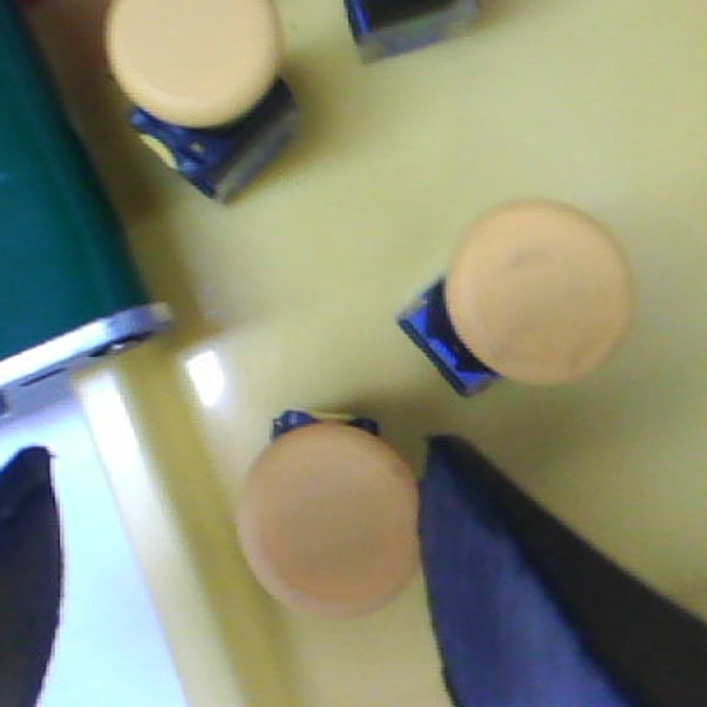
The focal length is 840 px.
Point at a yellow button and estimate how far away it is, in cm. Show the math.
Position in the image: (191, 24)
Endpoints: (107, 39), (280, 39)
Size in pixels = 280 − 107 = 173 px
Real size ≈ 3.8 cm
Depth = focal length × real size ÷ size in pixels = 840 × 3.8 ÷ 173 = 18.5 cm
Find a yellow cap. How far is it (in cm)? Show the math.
Position in the image: (328, 510)
Endpoints: (328, 422), (328, 615)
Size in pixels = 615 − 422 = 193 px
Real size ≈ 3.8 cm
Depth = focal length × real size ÷ size in pixels = 840 × 3.8 ÷ 193 = 16.5 cm
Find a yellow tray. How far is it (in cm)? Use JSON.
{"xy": [616, 84], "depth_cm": 25.7}
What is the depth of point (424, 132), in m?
0.257
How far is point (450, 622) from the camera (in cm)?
10.4
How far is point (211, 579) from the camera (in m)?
0.224
